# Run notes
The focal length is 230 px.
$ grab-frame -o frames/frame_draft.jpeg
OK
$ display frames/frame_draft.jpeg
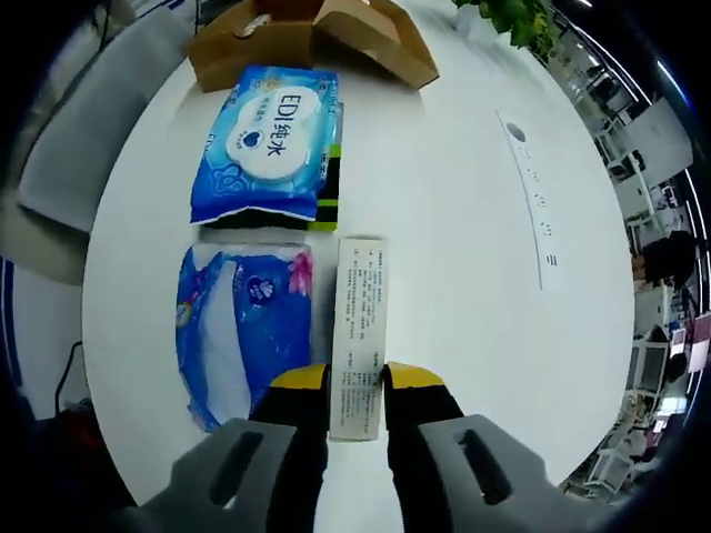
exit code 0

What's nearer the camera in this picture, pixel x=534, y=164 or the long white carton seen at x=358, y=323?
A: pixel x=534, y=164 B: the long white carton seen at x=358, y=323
B

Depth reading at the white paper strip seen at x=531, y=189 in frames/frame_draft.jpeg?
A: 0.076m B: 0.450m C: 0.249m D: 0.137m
C

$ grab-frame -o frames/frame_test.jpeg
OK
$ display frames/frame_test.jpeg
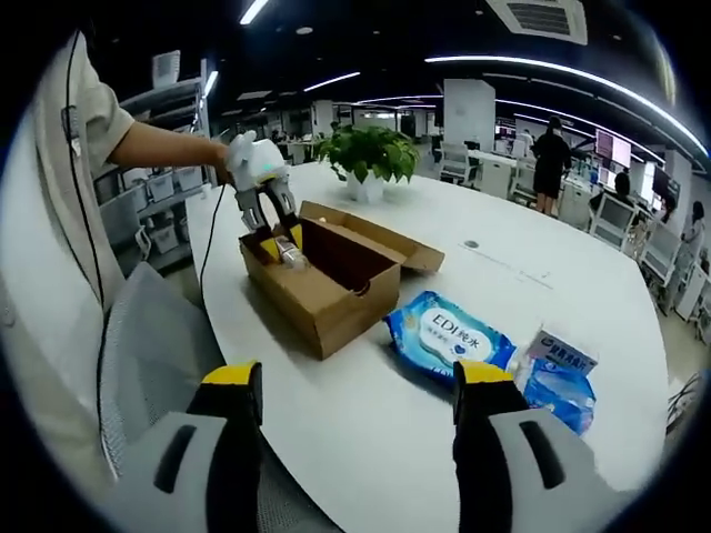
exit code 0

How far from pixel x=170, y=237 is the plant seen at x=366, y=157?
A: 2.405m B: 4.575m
A

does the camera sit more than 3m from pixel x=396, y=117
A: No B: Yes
B

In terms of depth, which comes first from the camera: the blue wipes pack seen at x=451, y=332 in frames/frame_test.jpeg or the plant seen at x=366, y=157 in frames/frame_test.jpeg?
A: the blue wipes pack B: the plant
A

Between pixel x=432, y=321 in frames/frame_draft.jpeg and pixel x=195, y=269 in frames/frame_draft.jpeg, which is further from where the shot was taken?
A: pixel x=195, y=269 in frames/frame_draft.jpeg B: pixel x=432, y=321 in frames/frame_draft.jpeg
B

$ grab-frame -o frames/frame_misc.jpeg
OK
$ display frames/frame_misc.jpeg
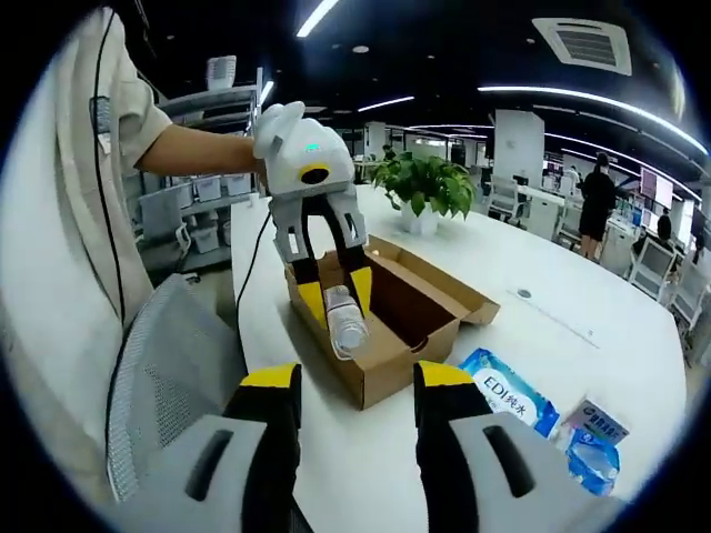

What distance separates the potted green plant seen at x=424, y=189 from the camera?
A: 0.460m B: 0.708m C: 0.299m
B

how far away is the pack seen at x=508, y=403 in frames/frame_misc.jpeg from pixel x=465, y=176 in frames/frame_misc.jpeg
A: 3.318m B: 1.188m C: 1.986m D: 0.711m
D

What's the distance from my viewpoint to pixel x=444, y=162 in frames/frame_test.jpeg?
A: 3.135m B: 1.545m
A

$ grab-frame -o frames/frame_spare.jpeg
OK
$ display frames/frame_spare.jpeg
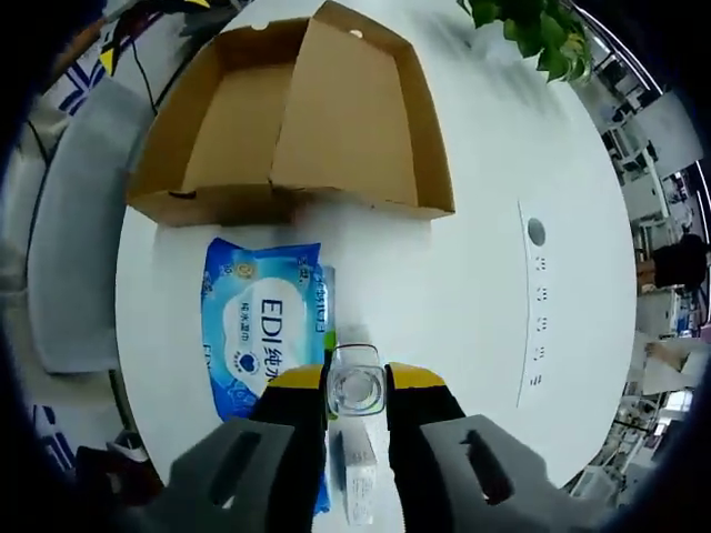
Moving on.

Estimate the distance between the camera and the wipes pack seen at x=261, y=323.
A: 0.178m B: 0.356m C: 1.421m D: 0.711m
A

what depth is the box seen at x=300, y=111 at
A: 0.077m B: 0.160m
B

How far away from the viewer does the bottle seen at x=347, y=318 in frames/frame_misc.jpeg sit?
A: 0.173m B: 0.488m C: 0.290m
A

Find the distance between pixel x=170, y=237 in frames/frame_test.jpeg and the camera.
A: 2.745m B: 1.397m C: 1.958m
C

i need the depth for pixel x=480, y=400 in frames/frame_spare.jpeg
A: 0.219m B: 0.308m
A

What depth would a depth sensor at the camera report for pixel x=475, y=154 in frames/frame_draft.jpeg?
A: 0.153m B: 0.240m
B

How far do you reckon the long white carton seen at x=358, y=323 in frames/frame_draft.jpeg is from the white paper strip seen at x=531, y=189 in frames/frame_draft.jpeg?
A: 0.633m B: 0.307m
B

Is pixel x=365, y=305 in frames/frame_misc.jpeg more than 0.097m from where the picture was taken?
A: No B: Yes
B

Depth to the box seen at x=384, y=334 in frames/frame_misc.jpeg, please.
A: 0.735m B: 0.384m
B

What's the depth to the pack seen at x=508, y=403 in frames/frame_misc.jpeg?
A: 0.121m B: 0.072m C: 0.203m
C

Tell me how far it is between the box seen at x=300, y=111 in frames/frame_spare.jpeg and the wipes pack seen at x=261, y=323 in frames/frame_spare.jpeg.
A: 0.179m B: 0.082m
A

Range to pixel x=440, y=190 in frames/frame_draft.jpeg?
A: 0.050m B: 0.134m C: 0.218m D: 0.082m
C

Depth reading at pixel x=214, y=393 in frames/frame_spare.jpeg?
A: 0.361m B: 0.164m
B

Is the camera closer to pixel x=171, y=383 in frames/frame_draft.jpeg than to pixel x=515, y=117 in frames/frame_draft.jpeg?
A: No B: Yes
B

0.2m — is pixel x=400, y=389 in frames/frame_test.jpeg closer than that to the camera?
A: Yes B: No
B

